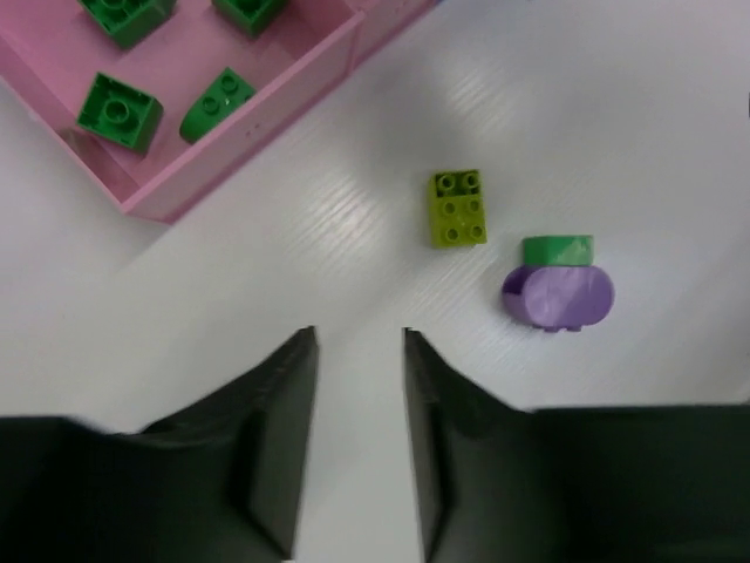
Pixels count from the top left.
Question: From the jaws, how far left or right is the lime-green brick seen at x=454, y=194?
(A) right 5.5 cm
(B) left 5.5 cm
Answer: (A)

